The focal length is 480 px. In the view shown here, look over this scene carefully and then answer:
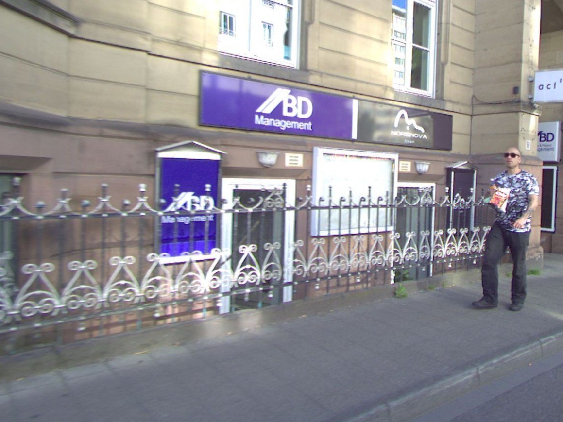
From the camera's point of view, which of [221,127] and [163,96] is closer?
[163,96]

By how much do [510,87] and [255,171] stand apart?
4.59 m

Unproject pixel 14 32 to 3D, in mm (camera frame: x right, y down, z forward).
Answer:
(-1917, -1254, 3708)

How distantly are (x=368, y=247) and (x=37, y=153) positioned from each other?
11.1 ft

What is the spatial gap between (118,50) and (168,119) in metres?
0.77

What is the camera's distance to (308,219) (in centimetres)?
581

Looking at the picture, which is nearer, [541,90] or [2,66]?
[2,66]

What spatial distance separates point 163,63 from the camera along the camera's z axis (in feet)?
16.2

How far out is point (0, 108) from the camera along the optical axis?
3514 millimetres

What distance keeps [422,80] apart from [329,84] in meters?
2.60

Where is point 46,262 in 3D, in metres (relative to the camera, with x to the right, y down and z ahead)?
(-1.84, 0.39, 4.12)

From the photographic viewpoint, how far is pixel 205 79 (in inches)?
203

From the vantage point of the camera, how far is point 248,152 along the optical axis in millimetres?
5443

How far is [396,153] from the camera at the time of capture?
21.9ft

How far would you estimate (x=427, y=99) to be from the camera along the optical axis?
717 cm

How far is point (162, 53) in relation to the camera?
4.86 m

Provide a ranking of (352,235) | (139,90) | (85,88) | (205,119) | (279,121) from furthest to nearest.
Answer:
(352,235), (279,121), (205,119), (139,90), (85,88)

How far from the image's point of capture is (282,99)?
18.7 ft

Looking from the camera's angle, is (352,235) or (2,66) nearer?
(2,66)

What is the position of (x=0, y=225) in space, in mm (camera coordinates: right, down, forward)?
(-2198, 96, 4136)

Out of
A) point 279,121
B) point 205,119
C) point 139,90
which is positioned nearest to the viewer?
point 139,90

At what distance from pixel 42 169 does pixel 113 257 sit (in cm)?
99

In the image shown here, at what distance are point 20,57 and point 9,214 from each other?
1.18 m
